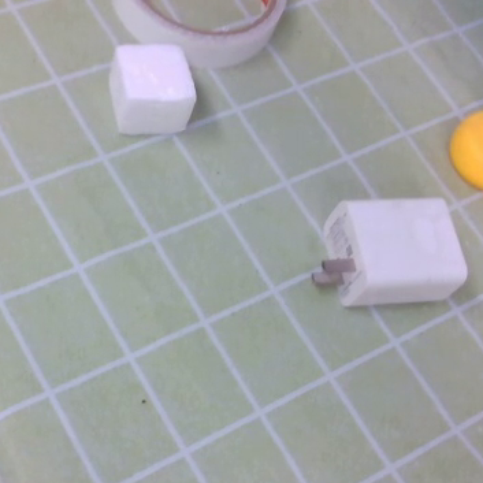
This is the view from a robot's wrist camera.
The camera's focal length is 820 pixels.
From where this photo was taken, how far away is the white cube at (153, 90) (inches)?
Maybe 14.9 inches.
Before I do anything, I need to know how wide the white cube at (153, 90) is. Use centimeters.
Best guess: 4.0 centimeters.
